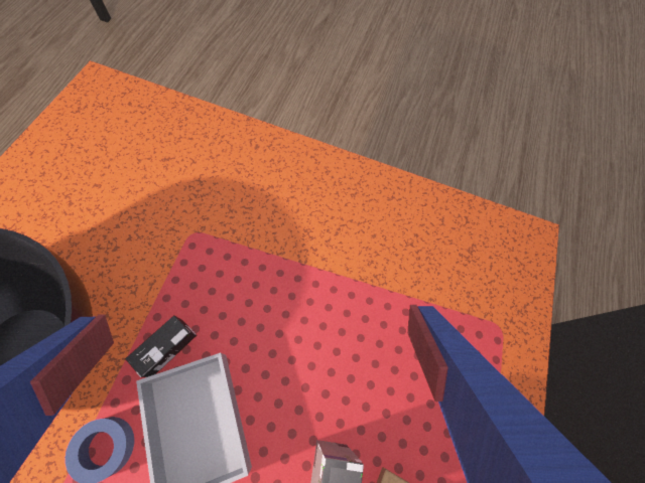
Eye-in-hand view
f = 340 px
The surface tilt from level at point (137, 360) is 0°.
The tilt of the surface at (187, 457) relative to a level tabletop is 0°.
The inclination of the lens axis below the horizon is 67°.
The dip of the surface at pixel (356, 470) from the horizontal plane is 1°.
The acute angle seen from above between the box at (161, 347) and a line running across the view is 47°.
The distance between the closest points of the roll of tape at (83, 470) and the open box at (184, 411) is 2.2 centimetres.
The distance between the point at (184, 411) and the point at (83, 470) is 9.6 centimetres.
